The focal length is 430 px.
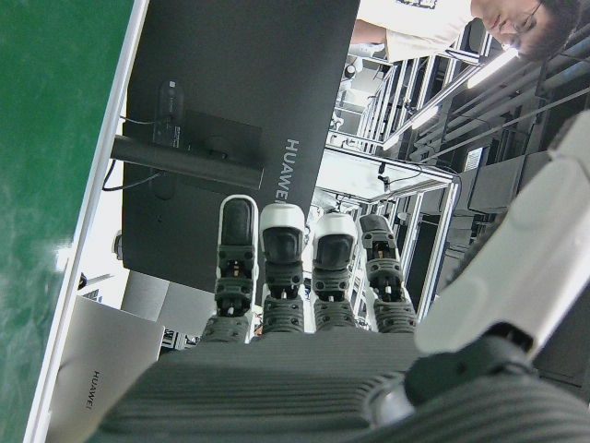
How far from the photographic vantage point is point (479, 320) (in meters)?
0.079

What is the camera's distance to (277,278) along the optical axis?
205 mm

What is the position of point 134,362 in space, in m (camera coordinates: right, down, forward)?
(-0.290, 0.246, 0.765)

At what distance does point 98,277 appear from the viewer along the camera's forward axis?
955mm

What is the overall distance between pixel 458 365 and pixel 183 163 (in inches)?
22.16

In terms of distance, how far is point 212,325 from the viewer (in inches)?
7.22

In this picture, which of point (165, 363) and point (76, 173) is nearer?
point (165, 363)

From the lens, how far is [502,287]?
0.079 metres

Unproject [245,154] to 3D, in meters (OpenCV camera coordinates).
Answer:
(-0.079, -0.109, 0.667)

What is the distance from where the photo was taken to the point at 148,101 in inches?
26.03

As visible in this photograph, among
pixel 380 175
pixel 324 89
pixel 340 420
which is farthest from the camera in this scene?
pixel 380 175

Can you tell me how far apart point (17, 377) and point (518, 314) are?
9.63 inches

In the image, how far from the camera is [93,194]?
256 millimetres

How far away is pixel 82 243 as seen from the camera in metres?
0.258

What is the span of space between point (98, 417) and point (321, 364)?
84.9 cm

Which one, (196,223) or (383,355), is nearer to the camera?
(383,355)

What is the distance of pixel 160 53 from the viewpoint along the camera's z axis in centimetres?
63.4

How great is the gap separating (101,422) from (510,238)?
9.4 centimetres

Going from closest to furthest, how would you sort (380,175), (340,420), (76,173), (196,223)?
(340,420) → (76,173) → (196,223) → (380,175)

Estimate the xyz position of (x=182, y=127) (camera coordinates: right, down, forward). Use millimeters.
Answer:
(-179, -151, 670)

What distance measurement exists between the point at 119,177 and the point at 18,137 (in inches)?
25.08

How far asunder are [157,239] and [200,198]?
123 millimetres

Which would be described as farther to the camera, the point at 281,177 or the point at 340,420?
the point at 281,177
